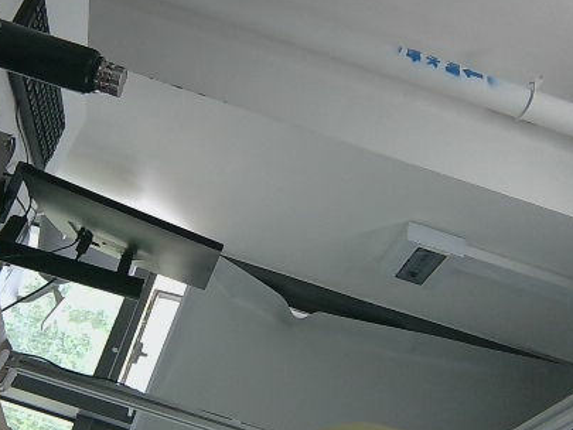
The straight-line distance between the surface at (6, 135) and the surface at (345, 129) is 1.51 m.
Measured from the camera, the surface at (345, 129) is 2.41 m away.
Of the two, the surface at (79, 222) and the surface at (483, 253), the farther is the surface at (483, 253).
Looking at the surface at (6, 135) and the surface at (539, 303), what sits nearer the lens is the surface at (6, 135).
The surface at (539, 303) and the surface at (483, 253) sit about 0.44 m from each other.
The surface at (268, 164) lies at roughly 2.54 m from the camera.
